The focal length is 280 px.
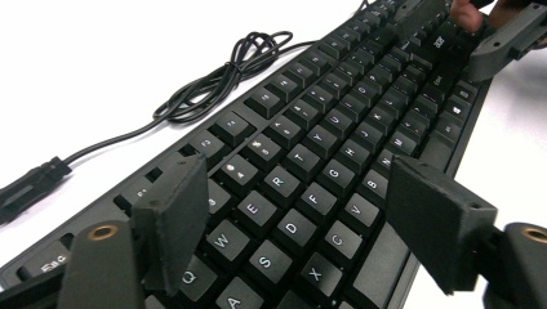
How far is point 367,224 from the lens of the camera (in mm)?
131

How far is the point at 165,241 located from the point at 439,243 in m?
0.068

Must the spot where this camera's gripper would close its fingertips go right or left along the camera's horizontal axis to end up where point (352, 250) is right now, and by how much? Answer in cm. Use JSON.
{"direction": "right", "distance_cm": 2.5}

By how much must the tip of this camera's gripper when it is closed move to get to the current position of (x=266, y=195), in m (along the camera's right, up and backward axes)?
(-0.013, -0.012, -0.022)

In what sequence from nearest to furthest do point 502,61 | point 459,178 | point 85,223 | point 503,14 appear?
point 85,223, point 502,61, point 459,178, point 503,14

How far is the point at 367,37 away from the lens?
0.779 ft

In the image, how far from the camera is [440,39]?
0.259 meters

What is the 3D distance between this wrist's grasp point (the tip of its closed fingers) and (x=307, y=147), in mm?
45

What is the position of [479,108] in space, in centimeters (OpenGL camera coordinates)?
(15.4, 3.4, -20.8)

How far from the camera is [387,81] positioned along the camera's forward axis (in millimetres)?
201

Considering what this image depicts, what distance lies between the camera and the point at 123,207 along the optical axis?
12.0cm

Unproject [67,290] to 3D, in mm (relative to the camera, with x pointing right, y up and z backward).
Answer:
(-34, -22, -45)

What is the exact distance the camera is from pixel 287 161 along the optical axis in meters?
0.146

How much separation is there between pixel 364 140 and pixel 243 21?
0.555ft

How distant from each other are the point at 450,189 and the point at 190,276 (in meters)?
0.092

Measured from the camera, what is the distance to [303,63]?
7.79 inches

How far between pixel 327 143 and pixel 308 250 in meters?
0.059

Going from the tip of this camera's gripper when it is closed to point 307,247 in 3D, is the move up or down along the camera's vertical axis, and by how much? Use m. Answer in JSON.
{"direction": "down", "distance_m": 0.033}

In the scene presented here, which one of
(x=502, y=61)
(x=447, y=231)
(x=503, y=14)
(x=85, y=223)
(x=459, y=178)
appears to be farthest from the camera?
(x=503, y=14)

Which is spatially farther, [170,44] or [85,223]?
[170,44]

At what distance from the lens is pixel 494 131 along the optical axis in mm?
213

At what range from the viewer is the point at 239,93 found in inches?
7.83

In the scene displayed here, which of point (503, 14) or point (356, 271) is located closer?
point (356, 271)

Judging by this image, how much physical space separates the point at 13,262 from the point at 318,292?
114 mm

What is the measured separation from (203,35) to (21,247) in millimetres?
189

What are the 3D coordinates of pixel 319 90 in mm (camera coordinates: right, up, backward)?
(29, 41, -180)
